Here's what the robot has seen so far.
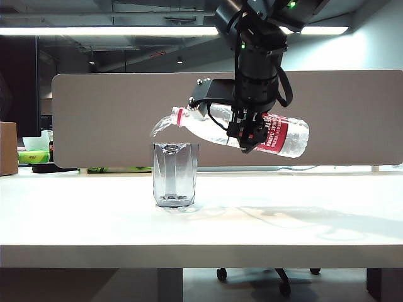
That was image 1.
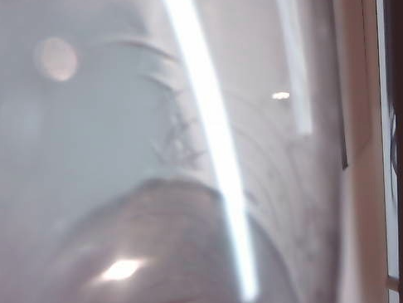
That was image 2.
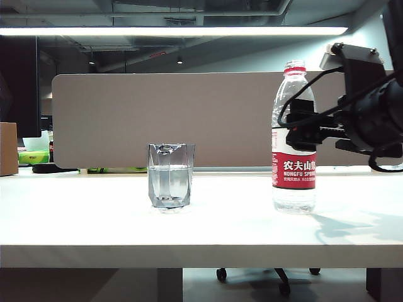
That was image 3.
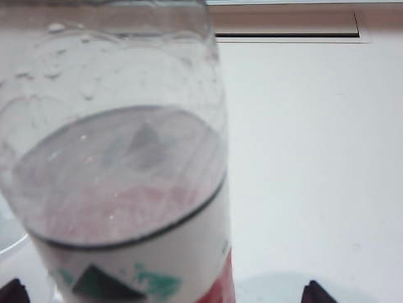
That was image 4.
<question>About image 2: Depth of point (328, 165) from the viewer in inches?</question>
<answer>16.4 inches.</answer>
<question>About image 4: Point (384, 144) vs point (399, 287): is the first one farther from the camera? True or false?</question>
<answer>True.</answer>
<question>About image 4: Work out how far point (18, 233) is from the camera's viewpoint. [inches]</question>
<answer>10.5 inches.</answer>
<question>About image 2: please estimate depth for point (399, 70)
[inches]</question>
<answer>18.9 inches.</answer>
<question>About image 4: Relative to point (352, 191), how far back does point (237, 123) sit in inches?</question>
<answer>3.2 inches.</answer>
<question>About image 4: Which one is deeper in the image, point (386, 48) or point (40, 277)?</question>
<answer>Point (386, 48).</answer>
